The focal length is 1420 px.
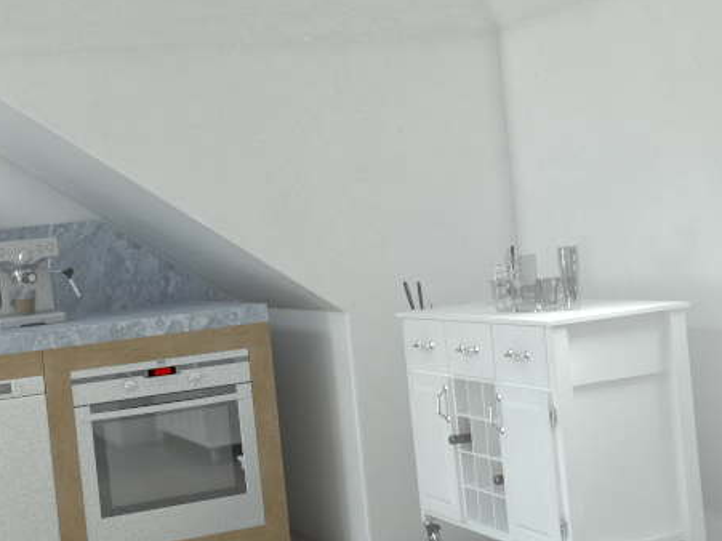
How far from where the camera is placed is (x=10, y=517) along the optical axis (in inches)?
185

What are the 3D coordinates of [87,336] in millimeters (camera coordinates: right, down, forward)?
(-926, 224, 4808)

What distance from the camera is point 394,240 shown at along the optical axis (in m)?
5.08

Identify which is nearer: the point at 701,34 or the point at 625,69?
the point at 701,34

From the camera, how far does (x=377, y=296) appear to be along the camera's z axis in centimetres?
505

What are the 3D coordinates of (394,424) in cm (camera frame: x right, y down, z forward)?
(12, 55, 508)

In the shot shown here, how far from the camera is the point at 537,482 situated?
13.0ft

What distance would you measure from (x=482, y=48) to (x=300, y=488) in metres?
1.87

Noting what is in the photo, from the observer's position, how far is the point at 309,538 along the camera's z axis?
559 cm

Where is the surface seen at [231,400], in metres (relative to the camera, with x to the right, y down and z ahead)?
(-0.46, 0.46, 5.01)

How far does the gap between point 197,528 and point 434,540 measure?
85 cm

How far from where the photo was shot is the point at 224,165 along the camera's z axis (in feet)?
15.9

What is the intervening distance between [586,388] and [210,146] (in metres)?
1.63

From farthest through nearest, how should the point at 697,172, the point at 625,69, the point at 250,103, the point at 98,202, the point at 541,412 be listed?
the point at 98,202 > the point at 250,103 > the point at 625,69 > the point at 697,172 > the point at 541,412

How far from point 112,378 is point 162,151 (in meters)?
0.79

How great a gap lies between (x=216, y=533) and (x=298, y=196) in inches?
47.9

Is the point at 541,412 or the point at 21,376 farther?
the point at 21,376

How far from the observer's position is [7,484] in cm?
471

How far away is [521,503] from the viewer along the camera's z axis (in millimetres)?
4058

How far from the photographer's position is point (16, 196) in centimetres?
565

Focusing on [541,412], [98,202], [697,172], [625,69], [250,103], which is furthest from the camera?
[98,202]

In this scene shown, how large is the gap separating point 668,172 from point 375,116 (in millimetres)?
1158

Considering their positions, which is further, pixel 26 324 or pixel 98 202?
pixel 98 202
